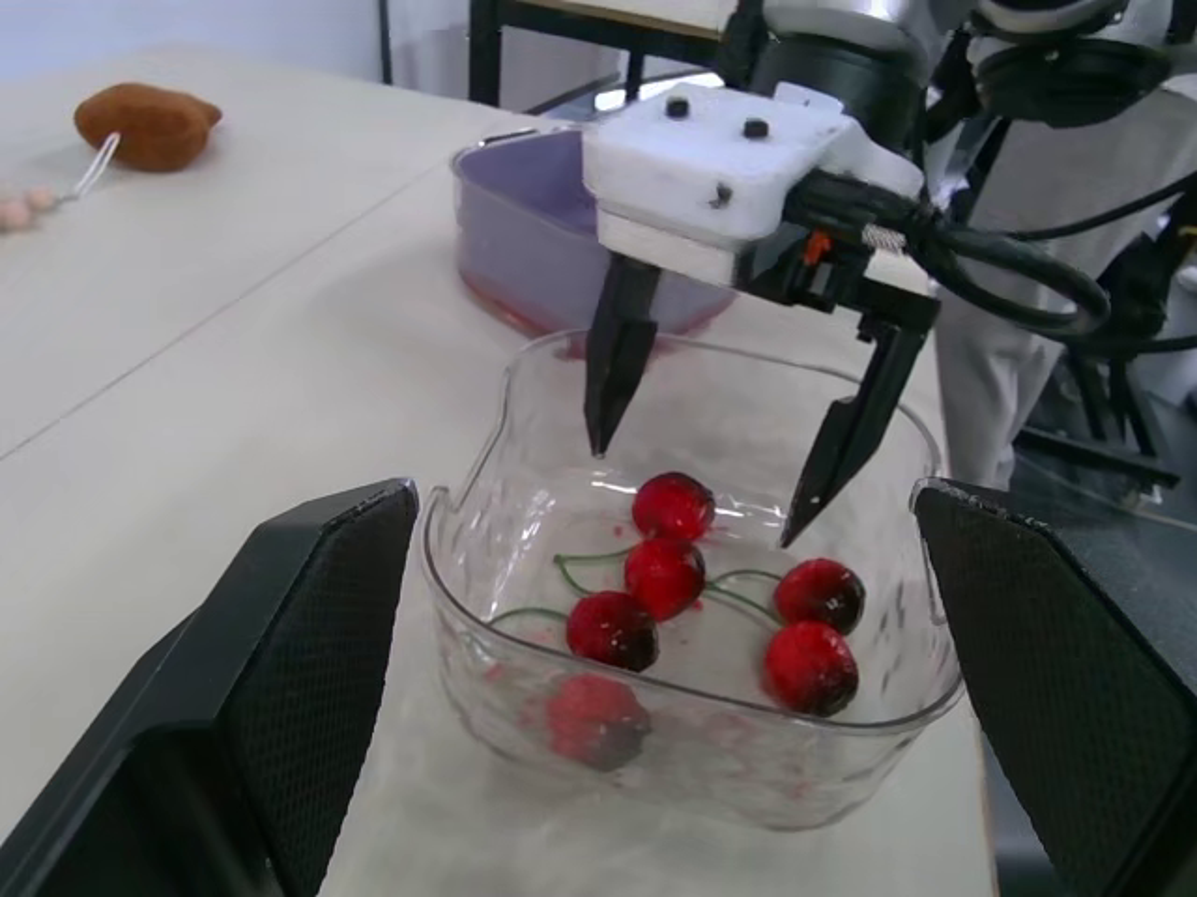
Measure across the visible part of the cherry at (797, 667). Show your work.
Real size ~ 2.8 cm
Opposite edges: (765, 665), (856, 671)
Apparent size = sqrt((856 - 765)**2 + (671 - 665)**2) = 91 px
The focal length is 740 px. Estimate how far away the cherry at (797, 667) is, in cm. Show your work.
Distance = focal length * real size / apparent size = 740 * 2.8 / 91 = 22.8 cm
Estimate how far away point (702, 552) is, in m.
0.278
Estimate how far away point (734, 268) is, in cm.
15.6
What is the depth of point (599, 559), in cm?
26.9
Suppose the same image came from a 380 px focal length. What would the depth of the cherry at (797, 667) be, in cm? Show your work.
Distance = focal length * real size / apparent size = 380 * 2.8 / 91 = 11.7 cm
